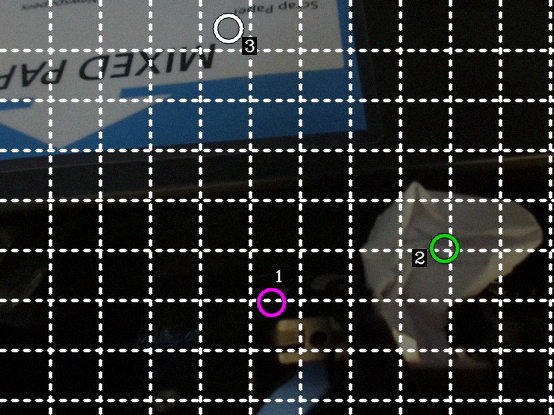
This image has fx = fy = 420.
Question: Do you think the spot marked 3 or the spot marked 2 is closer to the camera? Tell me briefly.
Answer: Closer: the spot marked 2

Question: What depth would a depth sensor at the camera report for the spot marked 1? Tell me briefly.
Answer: 11.7 centimeters or so.

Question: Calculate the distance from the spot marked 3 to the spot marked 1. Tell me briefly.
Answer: They're about 16.4 centimeters apart.

